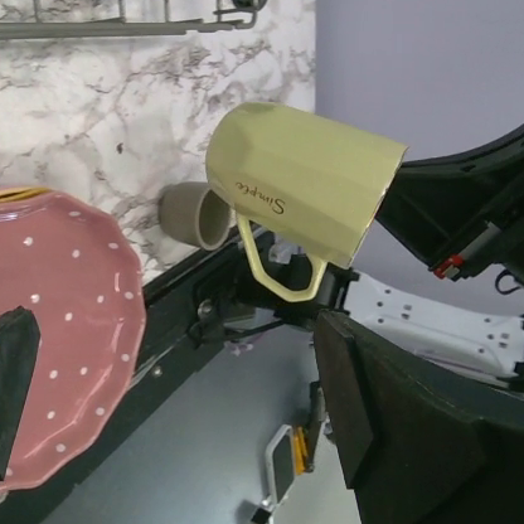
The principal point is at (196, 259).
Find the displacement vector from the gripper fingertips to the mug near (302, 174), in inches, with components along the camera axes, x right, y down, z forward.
(2.7, -2.7, 5.4)
